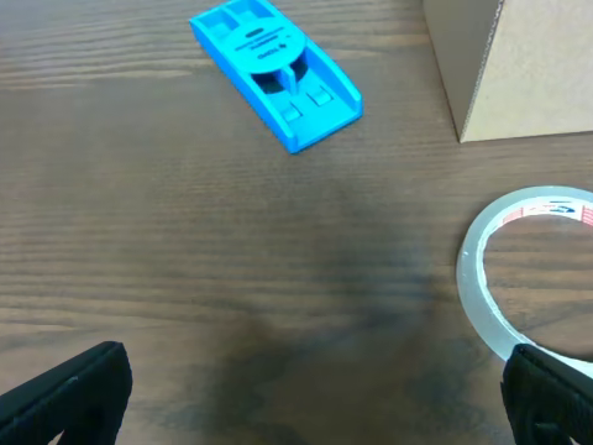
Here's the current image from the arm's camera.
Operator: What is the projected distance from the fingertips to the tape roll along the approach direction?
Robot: About 10.6 cm.
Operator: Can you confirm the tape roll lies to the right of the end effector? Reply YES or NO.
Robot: YES
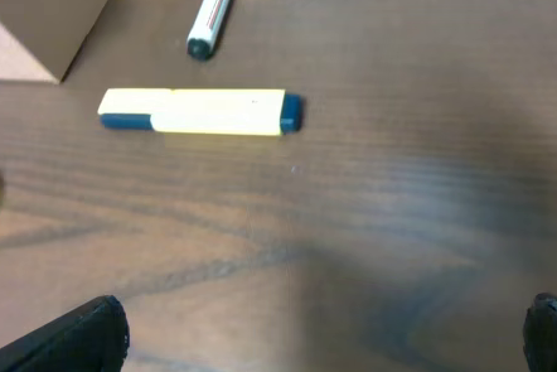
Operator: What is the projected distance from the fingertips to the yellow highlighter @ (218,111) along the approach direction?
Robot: About 14.7 cm.
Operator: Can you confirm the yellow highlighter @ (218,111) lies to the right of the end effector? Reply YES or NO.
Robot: NO
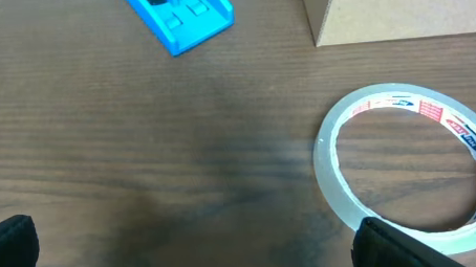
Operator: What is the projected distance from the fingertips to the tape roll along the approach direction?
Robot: About 10.6 cm.
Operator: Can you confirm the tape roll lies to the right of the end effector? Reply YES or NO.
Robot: YES
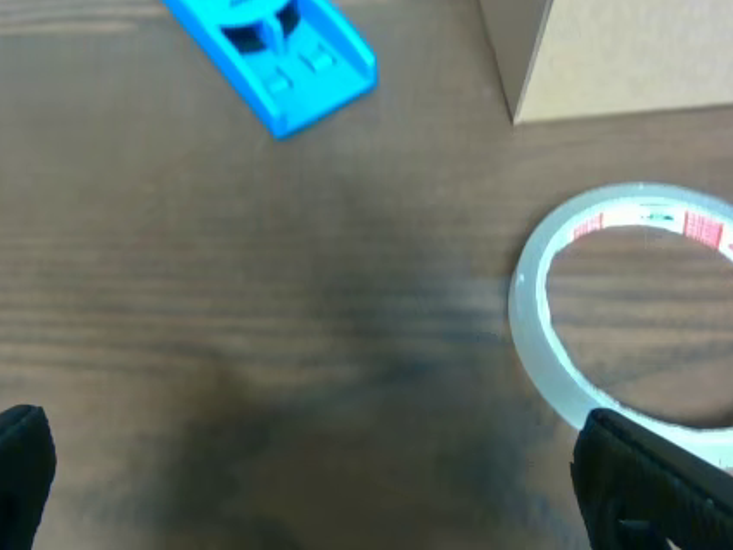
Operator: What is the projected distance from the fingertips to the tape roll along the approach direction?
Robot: About 10.7 cm.
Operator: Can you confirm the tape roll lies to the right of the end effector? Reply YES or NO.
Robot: YES
